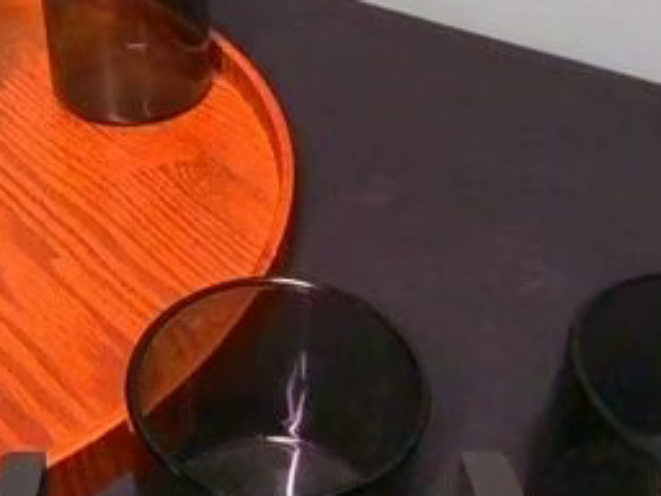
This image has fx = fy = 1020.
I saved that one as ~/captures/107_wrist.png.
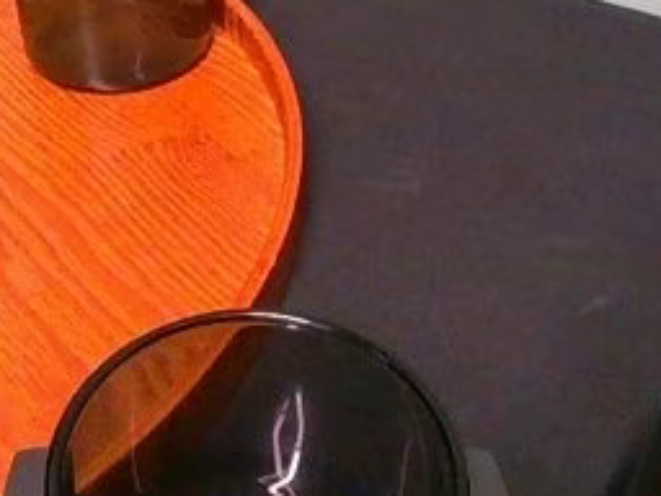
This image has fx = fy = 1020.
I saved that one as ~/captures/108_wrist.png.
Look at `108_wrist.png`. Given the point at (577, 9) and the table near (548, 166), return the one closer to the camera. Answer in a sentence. Of the point at (577, 9) and the table near (548, 166), the shallower in depth is the table near (548, 166).
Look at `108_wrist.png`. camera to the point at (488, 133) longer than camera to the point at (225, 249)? Yep
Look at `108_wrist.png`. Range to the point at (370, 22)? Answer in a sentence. As far as I can tell, the point at (370, 22) is 37.3 cm from the camera.
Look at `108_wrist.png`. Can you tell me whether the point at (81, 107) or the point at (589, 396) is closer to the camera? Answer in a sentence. Comparing the point at (81, 107) with the point at (589, 396), the nearer to the camera is the point at (589, 396).
